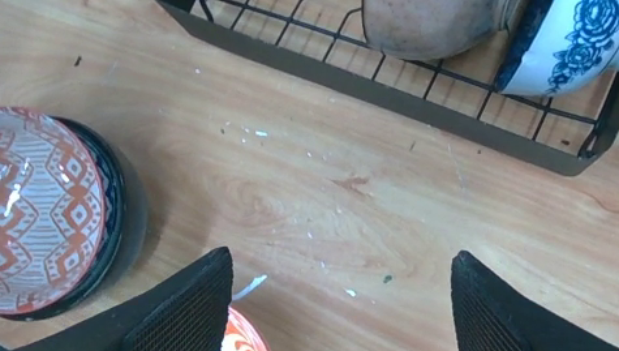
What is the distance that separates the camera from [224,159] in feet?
1.31

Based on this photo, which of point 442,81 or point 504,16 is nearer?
point 504,16

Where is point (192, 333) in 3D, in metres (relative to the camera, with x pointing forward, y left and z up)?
(0.120, 0.024, -0.033)

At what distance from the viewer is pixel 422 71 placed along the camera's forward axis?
0.37 meters

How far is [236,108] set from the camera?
0.40 meters

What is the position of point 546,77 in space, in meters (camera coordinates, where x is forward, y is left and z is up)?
(0.272, -0.119, 0.049)

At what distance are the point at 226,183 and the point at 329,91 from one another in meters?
0.10

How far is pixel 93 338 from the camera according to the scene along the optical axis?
91 millimetres

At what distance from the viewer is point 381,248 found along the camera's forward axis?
359 millimetres

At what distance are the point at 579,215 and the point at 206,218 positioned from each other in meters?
0.24

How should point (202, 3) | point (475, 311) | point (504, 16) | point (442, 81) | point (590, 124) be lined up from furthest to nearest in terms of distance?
point (202, 3)
point (442, 81)
point (590, 124)
point (504, 16)
point (475, 311)

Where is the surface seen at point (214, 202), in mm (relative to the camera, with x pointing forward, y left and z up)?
(396, 64, -19)

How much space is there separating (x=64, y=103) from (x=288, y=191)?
0.630 feet

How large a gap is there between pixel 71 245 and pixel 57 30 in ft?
0.70

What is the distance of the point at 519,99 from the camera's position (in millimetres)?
336

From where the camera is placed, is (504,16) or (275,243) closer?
(504,16)

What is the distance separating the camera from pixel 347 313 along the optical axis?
357 mm

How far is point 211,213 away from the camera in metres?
0.39

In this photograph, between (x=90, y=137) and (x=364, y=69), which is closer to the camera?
(x=90, y=137)

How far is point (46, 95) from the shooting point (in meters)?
0.45

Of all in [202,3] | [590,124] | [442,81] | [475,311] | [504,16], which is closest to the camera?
[475,311]

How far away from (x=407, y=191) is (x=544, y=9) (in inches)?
5.75

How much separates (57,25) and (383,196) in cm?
29.2
